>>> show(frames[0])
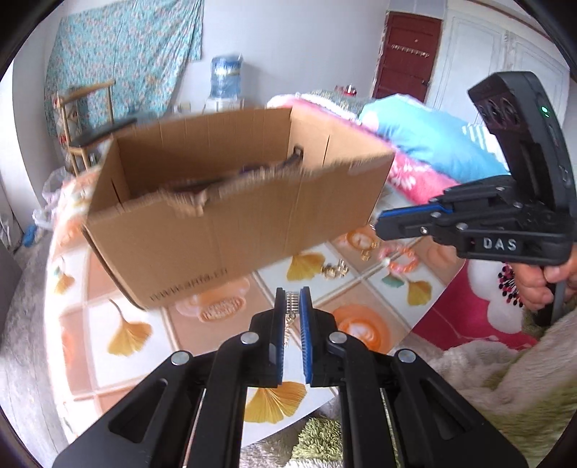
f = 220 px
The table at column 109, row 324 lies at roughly 143 millimeters from the camera.
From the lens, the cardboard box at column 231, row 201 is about 137 millimeters away.
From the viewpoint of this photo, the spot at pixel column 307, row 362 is 65 millimeters away.
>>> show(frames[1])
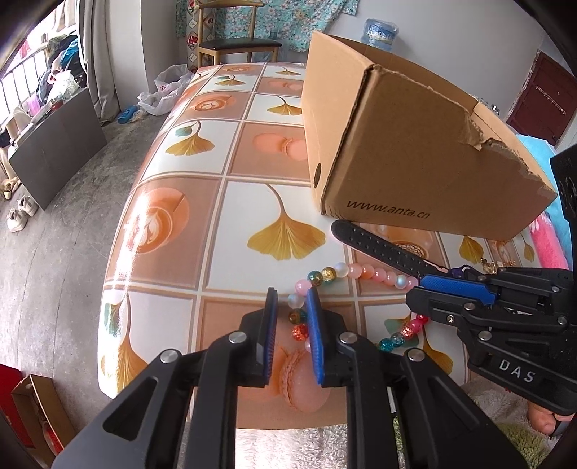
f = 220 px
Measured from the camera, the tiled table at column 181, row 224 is 139 millimeters away.
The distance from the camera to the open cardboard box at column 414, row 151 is 100 millimeters.
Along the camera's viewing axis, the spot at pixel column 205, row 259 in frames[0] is 162 millimeters out.
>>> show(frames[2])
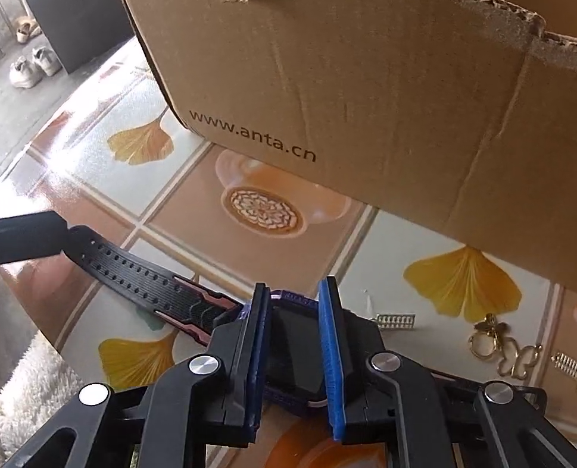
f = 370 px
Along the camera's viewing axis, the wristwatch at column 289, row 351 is 124 millimeters out.
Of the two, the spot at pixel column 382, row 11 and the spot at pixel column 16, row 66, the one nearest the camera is the spot at pixel column 382, row 11.
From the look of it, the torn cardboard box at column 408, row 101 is 114 millimeters from the camera.
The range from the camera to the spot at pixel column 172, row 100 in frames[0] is 1274 millimeters.
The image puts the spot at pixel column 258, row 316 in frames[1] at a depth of 94 millimeters.
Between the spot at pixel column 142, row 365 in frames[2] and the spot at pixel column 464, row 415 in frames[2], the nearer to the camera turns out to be the spot at pixel column 464, row 415 in frames[2].
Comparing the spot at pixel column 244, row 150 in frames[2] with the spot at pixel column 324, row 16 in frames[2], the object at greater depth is the spot at pixel column 244, row 150 in frames[2].
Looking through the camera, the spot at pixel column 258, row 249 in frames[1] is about 139 millimeters away.
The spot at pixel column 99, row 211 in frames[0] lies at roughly 128 millimeters from the camera.
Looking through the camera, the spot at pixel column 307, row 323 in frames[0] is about 82 millimeters away.
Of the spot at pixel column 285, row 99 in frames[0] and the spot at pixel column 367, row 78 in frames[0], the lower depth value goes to the spot at pixel column 285, row 99 in frames[0].
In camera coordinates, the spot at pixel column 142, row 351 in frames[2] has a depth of 152 millimeters.
